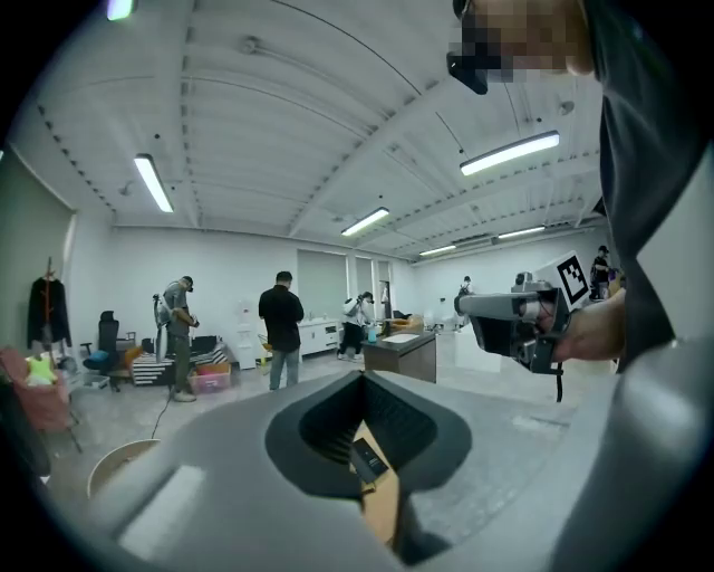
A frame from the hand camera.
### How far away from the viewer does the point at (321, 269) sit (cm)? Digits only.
425.3

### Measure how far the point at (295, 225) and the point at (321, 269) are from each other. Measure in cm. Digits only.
141.3

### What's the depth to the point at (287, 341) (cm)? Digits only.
174.0

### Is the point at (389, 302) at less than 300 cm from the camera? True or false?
False.

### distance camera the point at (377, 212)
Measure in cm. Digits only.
251.2

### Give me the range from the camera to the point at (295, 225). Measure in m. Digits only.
3.119

